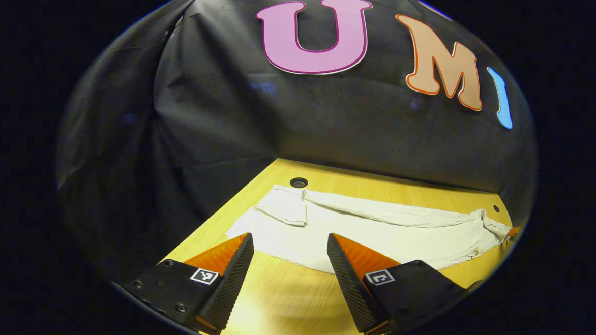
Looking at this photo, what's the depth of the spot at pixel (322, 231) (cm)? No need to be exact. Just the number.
30
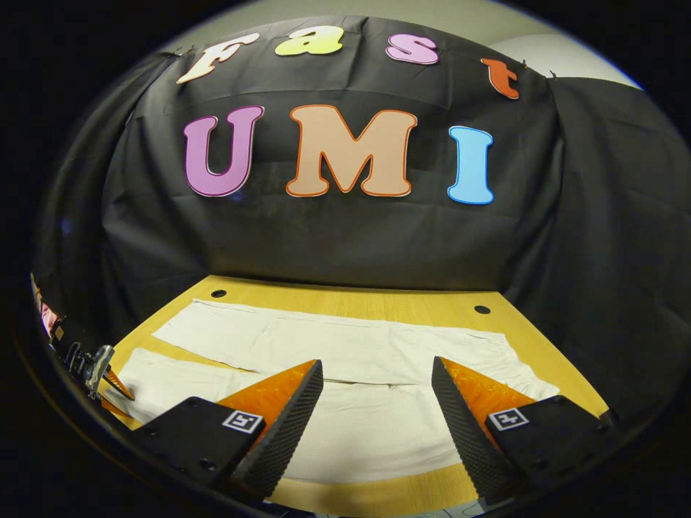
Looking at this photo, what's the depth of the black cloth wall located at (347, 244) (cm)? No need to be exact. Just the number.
69
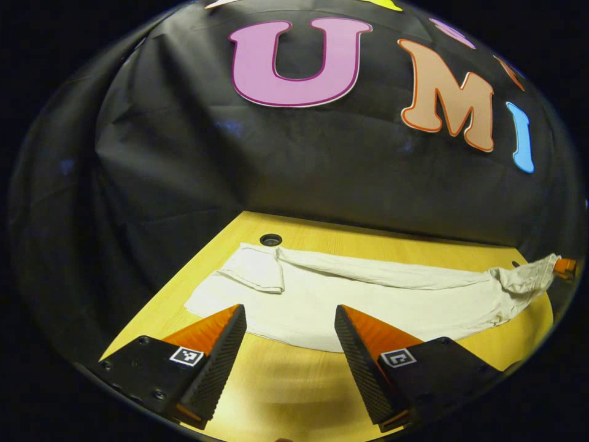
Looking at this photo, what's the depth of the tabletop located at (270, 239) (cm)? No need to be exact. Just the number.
44
